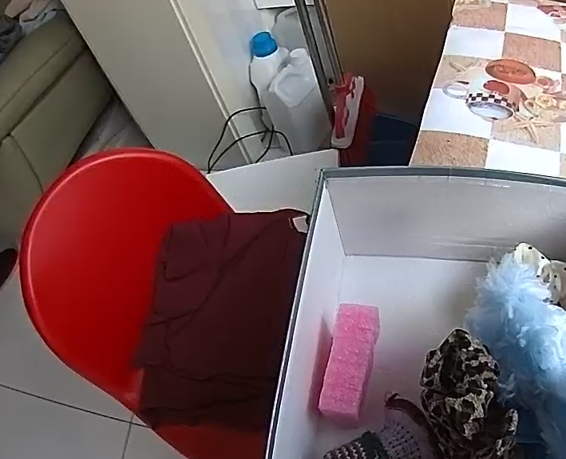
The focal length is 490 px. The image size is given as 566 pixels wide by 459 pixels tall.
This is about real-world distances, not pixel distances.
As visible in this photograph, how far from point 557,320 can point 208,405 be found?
1.643 ft

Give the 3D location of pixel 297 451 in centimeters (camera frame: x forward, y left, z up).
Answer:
(25.4, -0.5, -12.3)

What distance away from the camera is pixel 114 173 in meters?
0.603

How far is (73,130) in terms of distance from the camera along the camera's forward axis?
4.160 feet

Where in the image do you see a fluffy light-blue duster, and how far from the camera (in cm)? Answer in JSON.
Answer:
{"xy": [556, 356], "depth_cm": 19.8}

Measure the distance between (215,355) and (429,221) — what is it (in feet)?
1.312

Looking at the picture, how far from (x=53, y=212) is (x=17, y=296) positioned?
35.57 inches

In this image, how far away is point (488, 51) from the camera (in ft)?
1.585

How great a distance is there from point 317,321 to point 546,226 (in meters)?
0.164

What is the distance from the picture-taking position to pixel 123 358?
0.645 metres

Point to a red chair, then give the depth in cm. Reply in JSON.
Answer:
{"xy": [101, 268], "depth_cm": 61.6}

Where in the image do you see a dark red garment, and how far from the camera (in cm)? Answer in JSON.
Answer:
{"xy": [221, 316], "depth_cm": 65.4}

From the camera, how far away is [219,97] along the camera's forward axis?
1072mm

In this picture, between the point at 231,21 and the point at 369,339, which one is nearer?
the point at 369,339

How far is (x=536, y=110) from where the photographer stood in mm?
422

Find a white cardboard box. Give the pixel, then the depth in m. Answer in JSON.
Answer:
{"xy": [317, 364], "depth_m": 0.298}

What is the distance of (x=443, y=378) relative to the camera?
0.753 feet

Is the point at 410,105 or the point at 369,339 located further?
the point at 410,105

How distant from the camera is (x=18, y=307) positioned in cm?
126.5

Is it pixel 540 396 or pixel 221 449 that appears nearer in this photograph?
pixel 540 396

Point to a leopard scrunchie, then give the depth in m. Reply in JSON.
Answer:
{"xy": [469, 404], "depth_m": 0.205}

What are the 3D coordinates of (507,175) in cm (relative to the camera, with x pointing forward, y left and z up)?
(27.2, -13.1, 3.7)
